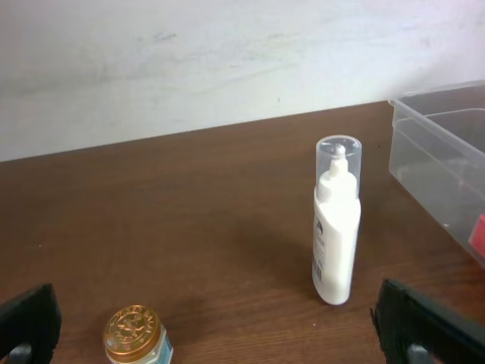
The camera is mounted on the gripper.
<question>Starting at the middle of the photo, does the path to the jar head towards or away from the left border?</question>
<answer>towards</answer>
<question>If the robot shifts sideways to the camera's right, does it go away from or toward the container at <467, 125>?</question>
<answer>toward</answer>
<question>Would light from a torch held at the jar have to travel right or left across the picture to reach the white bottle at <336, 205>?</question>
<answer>right</answer>
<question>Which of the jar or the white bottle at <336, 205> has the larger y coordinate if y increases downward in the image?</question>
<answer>the jar</answer>
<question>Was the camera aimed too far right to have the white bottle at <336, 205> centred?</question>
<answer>no</answer>
